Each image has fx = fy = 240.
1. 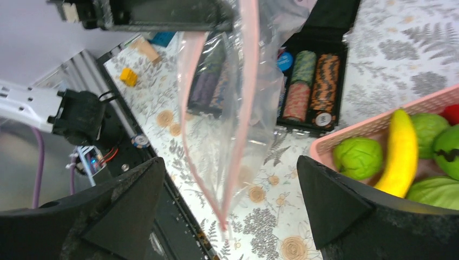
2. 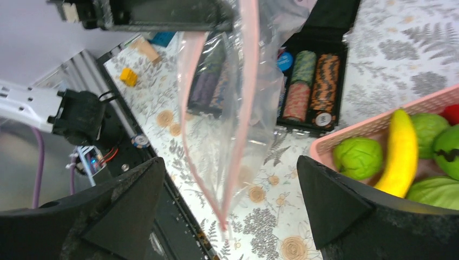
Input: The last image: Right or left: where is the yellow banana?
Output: right
